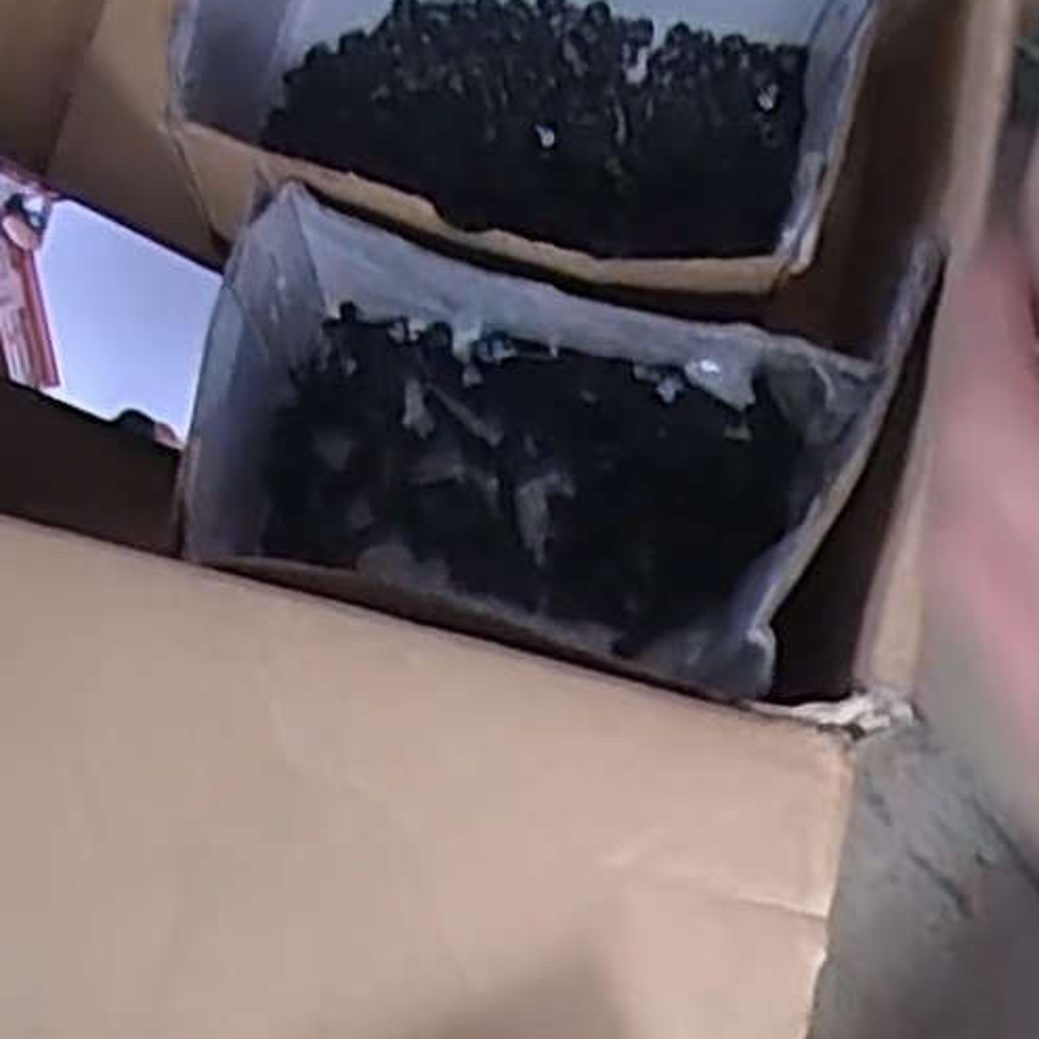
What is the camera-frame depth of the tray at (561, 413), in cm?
47.9
